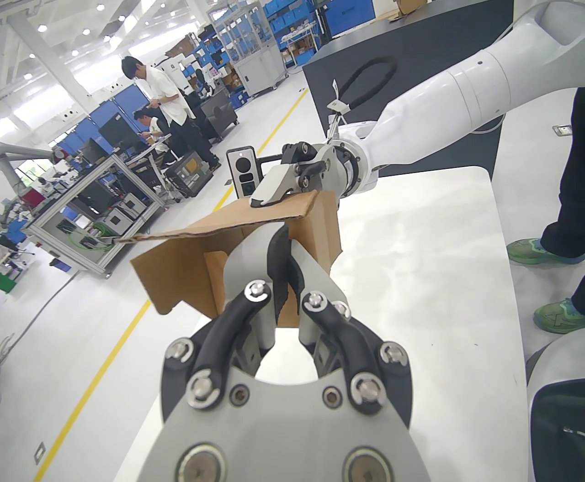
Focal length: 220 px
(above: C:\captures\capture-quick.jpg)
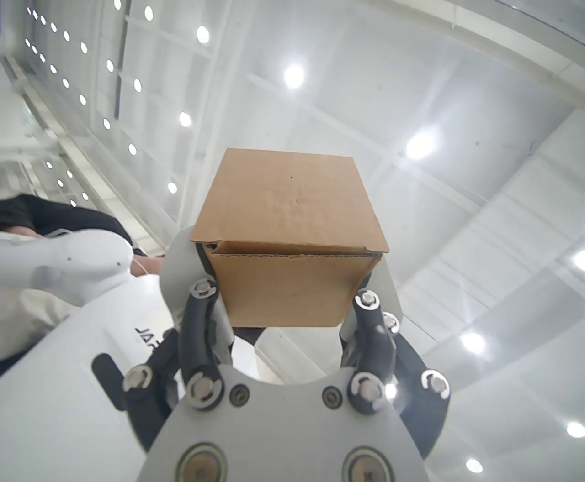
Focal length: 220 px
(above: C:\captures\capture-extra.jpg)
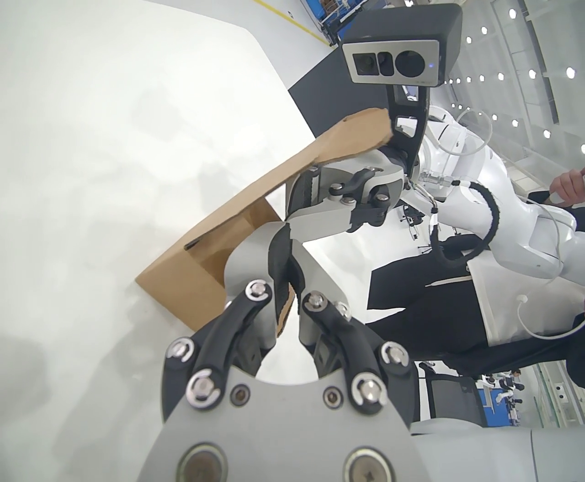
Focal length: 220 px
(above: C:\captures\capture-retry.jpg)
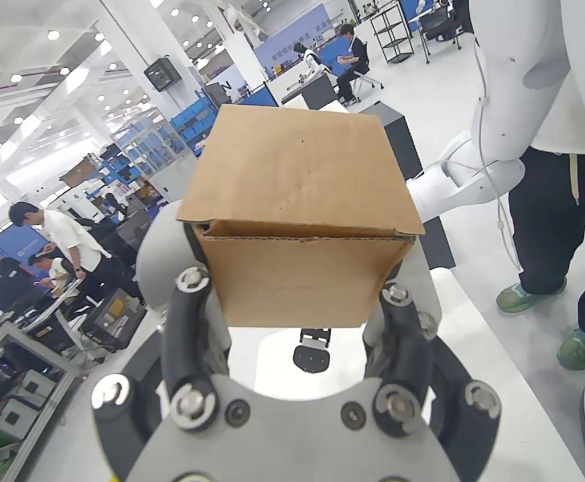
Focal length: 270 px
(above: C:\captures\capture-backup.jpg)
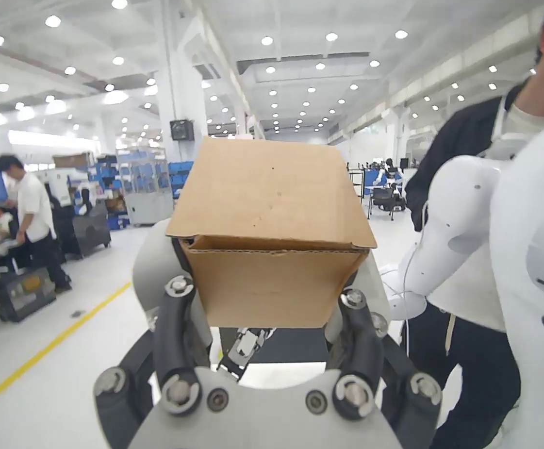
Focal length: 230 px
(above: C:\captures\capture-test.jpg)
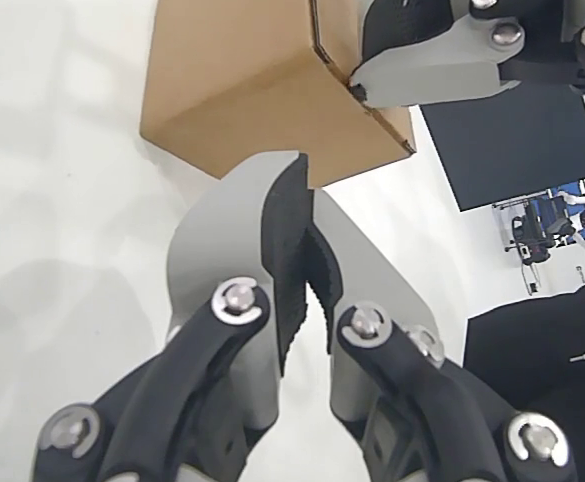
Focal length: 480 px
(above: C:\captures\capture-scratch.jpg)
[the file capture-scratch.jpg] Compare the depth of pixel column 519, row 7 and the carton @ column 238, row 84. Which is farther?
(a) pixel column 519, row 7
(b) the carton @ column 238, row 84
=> b
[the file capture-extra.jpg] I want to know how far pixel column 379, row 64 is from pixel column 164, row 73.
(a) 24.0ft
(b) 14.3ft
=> a
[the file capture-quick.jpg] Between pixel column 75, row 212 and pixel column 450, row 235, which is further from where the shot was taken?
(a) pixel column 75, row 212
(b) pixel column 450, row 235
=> a
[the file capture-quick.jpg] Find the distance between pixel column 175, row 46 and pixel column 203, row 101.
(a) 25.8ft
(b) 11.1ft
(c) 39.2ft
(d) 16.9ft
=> b
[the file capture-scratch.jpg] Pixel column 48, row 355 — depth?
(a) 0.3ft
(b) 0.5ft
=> b
